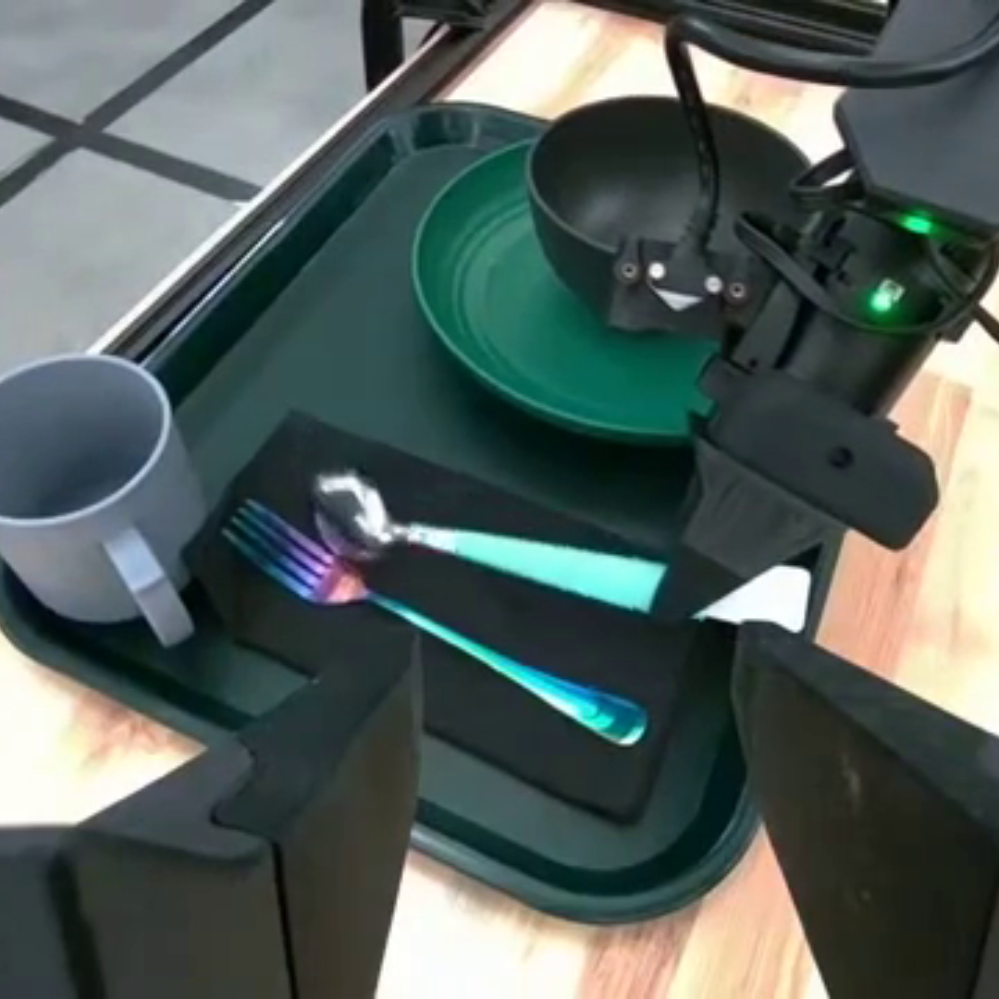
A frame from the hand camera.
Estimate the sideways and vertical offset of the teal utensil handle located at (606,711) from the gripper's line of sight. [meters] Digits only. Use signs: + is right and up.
0.031, -0.154
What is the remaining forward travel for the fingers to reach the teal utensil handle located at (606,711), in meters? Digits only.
0.231
